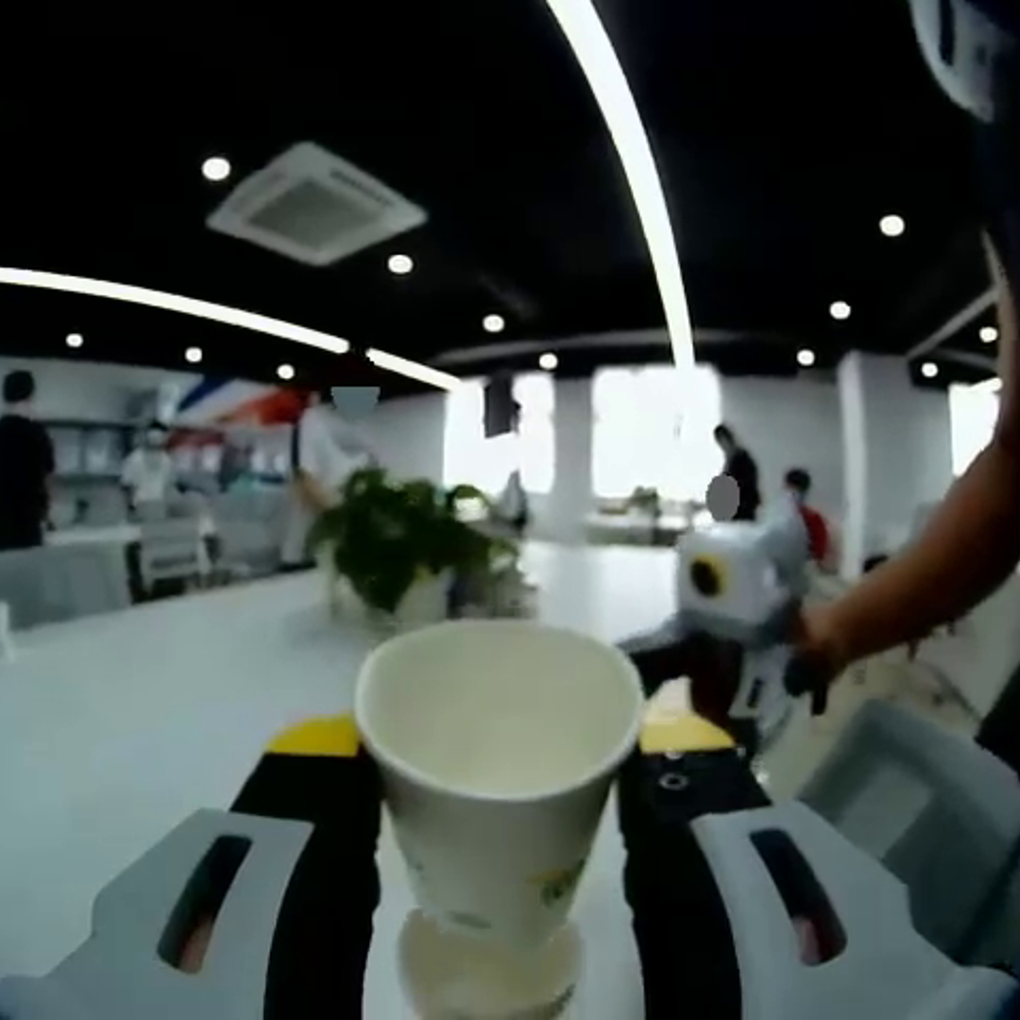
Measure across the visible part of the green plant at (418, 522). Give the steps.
True size ~ 30.3 cm
Edge pixels: (335, 569), (476, 490)
Size in pixels = sqrt((476 - 335)**2 + (569 - 490)**2) = 162 px
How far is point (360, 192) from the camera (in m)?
1.707
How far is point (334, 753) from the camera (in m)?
0.084
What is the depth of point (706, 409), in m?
4.807
